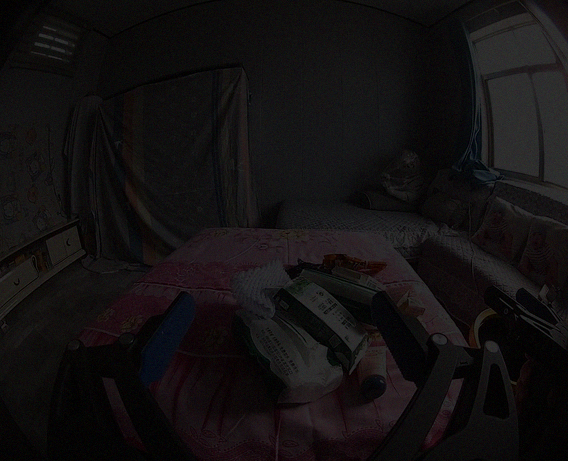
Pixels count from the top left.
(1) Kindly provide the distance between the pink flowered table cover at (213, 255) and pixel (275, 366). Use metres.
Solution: 0.45 m.
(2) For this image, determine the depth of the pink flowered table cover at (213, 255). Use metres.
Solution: 0.60 m.
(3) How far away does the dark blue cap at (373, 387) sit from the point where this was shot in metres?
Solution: 0.19 m.
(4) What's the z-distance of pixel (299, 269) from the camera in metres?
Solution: 0.49 m.
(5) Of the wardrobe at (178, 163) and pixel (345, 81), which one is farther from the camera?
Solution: Pixel (345, 81).
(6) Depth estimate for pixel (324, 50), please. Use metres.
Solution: 1.66 m.
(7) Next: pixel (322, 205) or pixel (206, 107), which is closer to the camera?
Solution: Pixel (206, 107).
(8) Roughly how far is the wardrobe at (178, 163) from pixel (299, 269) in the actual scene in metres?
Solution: 1.45 m.
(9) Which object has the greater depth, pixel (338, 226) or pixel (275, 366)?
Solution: Pixel (338, 226).
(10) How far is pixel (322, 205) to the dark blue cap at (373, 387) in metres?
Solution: 1.76 m.
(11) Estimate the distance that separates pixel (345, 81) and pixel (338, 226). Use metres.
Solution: 1.58 m.
